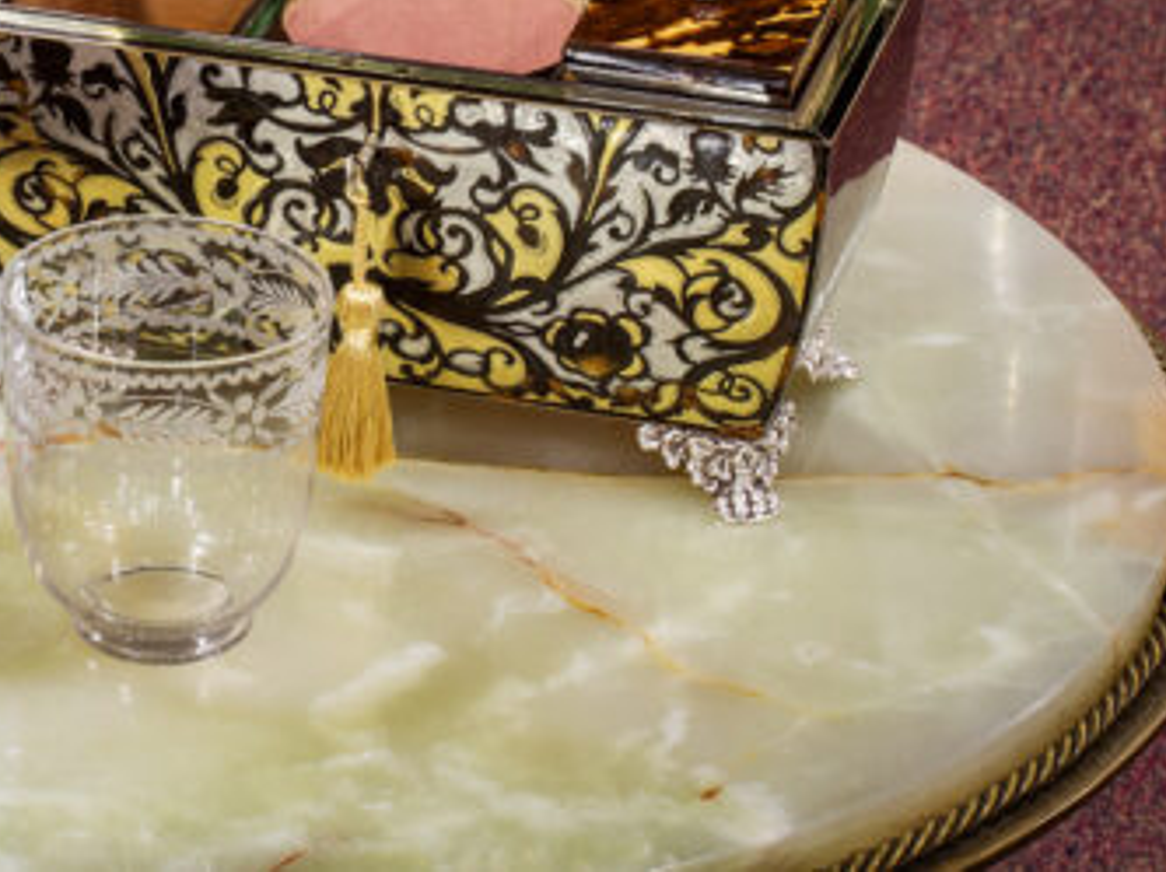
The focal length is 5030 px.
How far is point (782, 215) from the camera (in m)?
1.650
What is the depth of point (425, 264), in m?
1.696
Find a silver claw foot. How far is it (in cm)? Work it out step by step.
Position in the image: (730, 464)
Edges: (635, 439), (779, 474)
Size in pixels = sqrt((779 - 635)**2 + (474 - 439)**2) = 148 px
Actual size ~ 4.9 cm
Depth = focal length * actual size / size in pixels = 5030 * 4.9 / 148 = 166.5 cm
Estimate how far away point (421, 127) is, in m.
1.674
